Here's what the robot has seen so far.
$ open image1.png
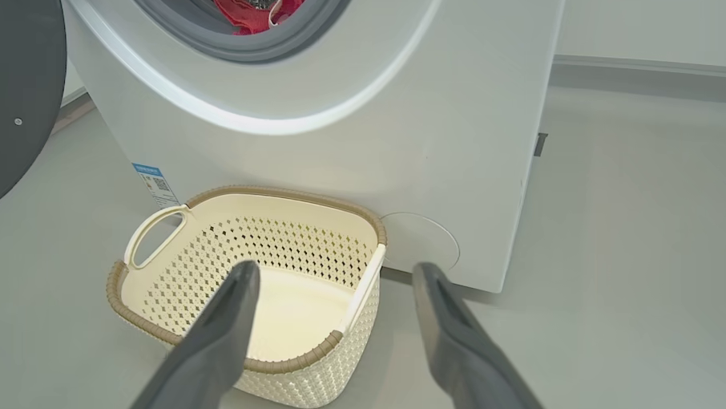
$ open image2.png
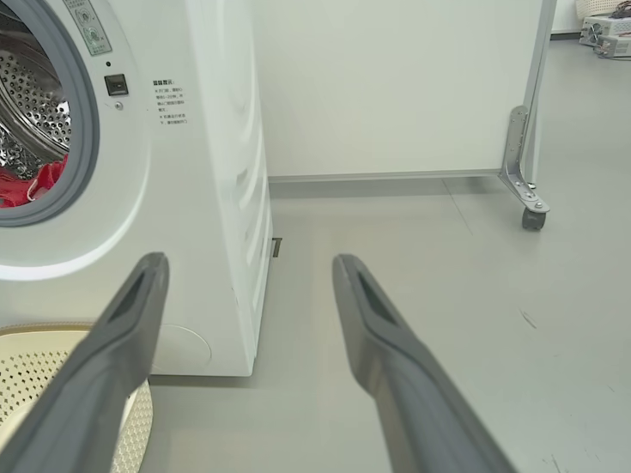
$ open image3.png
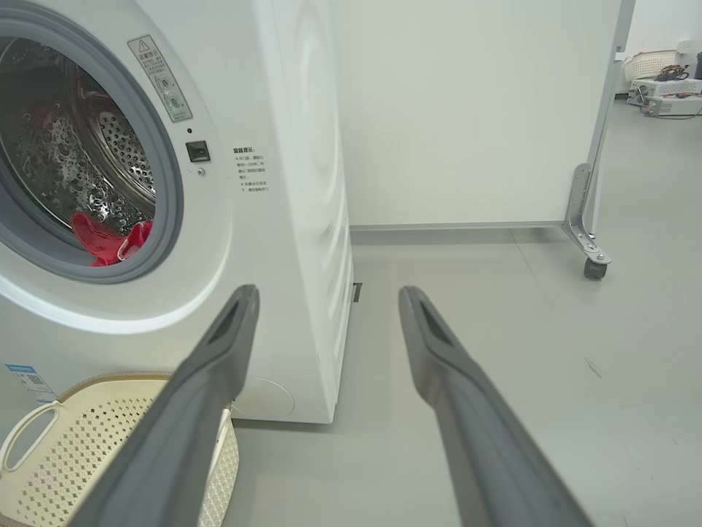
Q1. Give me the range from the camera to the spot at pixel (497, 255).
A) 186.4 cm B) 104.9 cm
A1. B

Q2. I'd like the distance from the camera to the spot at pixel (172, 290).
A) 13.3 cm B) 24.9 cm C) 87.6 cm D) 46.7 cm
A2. D

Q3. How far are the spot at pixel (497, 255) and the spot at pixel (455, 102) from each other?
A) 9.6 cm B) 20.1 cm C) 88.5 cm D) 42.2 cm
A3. D

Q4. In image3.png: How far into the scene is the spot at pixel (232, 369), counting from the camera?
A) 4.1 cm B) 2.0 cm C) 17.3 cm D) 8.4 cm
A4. D

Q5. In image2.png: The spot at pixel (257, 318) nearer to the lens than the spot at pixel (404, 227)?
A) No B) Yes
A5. B

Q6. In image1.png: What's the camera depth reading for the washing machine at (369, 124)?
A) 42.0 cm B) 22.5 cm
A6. A

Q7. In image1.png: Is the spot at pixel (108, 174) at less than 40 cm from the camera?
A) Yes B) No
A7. B

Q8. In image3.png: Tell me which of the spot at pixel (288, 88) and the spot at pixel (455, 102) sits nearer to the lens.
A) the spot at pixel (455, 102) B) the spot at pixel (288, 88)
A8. B

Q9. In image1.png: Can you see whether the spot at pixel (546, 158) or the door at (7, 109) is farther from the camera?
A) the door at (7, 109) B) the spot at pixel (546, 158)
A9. B

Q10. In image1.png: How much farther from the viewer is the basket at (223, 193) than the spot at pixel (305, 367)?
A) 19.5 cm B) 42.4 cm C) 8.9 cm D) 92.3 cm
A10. A

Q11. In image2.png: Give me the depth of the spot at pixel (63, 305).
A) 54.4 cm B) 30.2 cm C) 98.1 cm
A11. A

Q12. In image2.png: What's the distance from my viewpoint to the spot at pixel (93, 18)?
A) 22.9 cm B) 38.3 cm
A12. B

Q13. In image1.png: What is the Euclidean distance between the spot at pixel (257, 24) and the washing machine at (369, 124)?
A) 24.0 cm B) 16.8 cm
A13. B

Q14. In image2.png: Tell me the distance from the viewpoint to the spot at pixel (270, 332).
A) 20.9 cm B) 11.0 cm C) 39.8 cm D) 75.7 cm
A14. D

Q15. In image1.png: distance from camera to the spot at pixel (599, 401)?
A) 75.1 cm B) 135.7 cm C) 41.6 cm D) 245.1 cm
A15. C

